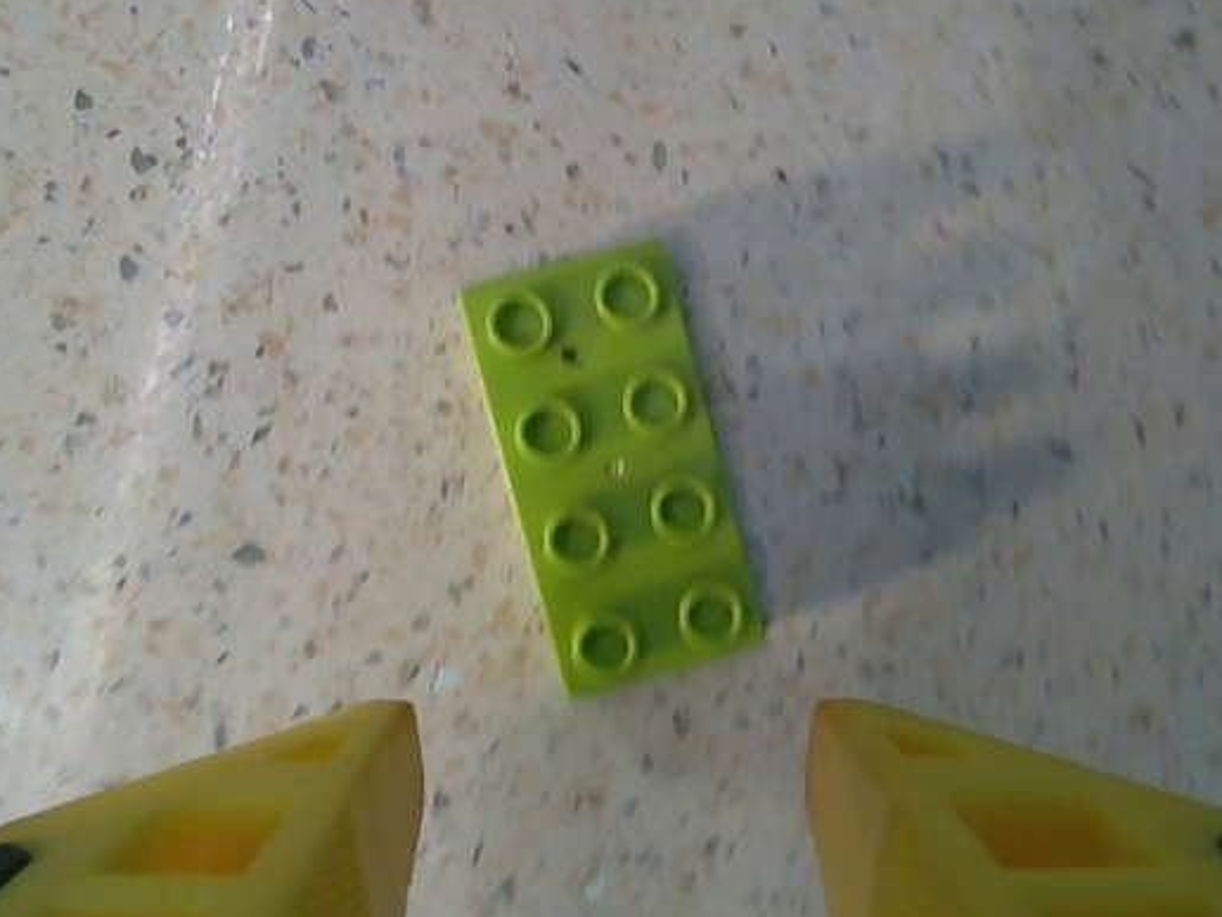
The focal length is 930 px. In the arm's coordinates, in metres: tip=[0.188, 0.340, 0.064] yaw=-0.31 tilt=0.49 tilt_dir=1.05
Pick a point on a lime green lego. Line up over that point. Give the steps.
Lime green lego: at (583, 351)
Spot straight below the gripper: (580, 647)
Error right in the image ≈ 0.001 m
Error up in the image ≈ 0.043 m
Image right, in the arm's axes = (cos(yaw), sin(yaw)) = (cos(-0.31), sin(-0.31)) = (0.952, -0.305)
Image up, in the arm's axes = (-sin(yaw), cos(yaw)) = (0.305, 0.952)
Move = error right * image right + error up * image up = 0.001 * (0.952, -0.305) + 0.043 * (0.305, 0.952) = (0.014, 0.041) m
Target = tip + move = (0.188, 0.340) + (0.014, 0.041) = (0.202, 0.381) m
Length of the move = sqrt(0.014^2 + 0.041^2) = 0.043 m
Lined up to begin with (within 0.02 m)? 0.043 >= 0.02, so no
